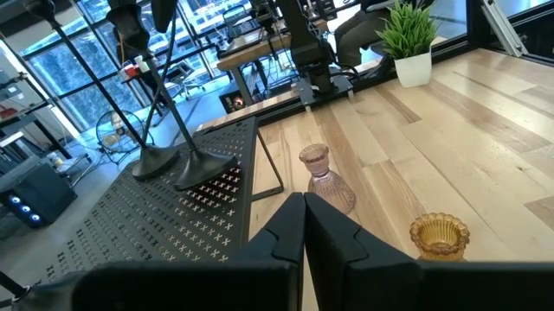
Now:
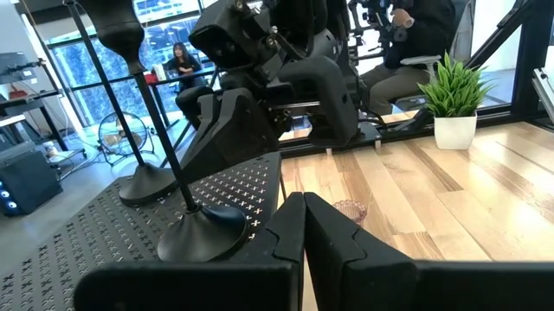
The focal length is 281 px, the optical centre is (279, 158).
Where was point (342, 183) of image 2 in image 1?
[321, 134]
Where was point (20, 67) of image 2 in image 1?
[4, 85]
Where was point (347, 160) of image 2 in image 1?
[325, 113]
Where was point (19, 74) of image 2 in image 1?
[5, 92]
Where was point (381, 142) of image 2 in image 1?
[353, 92]
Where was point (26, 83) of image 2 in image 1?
[14, 99]
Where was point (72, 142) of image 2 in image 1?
[73, 149]
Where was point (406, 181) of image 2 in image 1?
[374, 122]
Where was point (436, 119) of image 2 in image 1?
[396, 61]
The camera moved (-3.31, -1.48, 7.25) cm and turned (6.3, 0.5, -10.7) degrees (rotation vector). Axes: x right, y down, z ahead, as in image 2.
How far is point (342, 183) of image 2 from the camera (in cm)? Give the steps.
In image 1: (321, 134)
Lens distortion: small
Corrected for the turn = (321, 134) rotated by (-6.3, -0.5, 10.7) degrees = (319, 173)
Disparity in x = 319 - 342 = -23 px
Pixels from centre = 319 - 279 = 40 px
Depth = (focal length × move right - pixels from centre × move ahead) / disparity = (281 × (-3.31) - 40 × 7.25) / (-23) = (-930.11 - 290) / (-23) = -1220.11 / (-23) = 53.0 cm
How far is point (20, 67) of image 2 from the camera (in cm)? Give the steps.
In image 1: (4, 85)
Lens distortion: small
Corrected for the turn = (4, 85) rotated by (-6.3, -0.5, 10.7) degrees = (23, 68)
Disparity in x = 23 - 20 = 3 px, too small to triangulate
Estimated depth ≈ 348.9 cm
